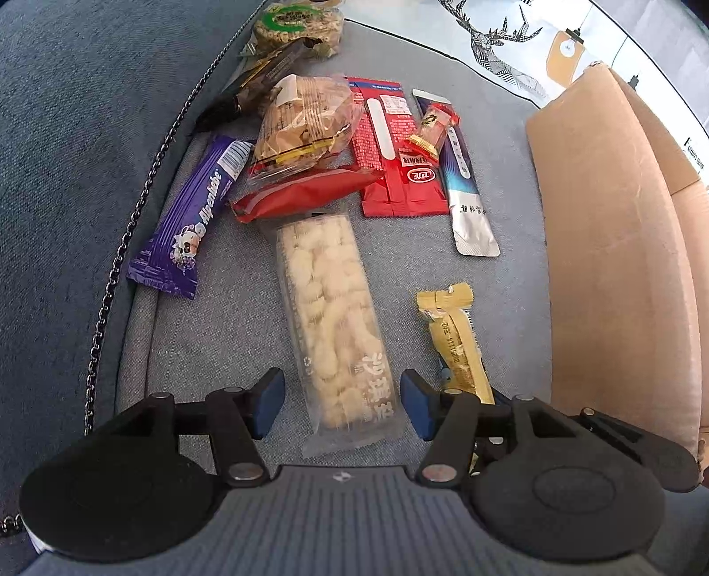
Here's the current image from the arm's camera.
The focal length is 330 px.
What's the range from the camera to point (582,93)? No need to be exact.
20cm
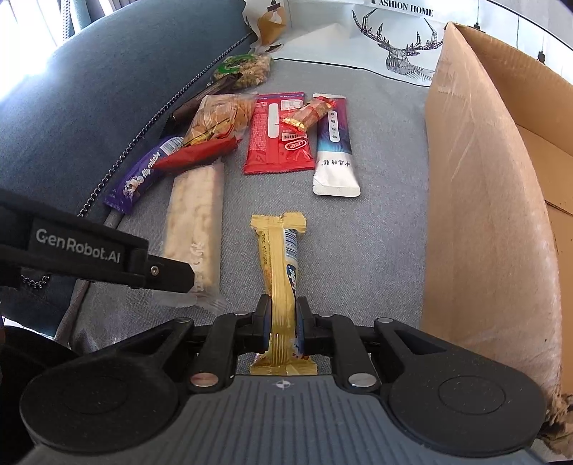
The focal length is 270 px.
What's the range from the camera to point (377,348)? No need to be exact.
8cm
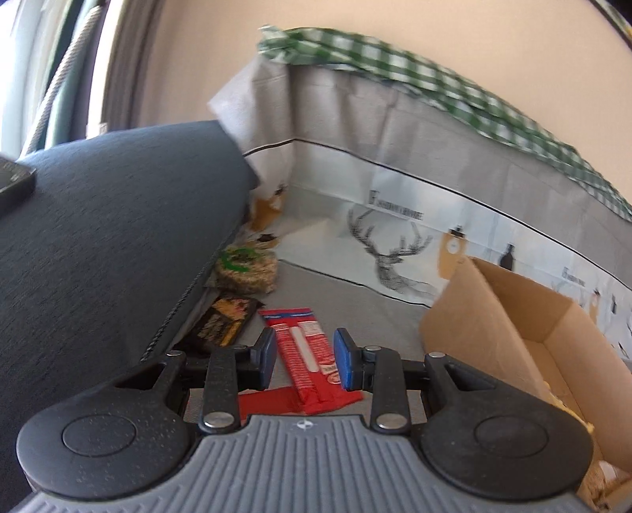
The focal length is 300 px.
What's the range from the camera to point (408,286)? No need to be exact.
49cm
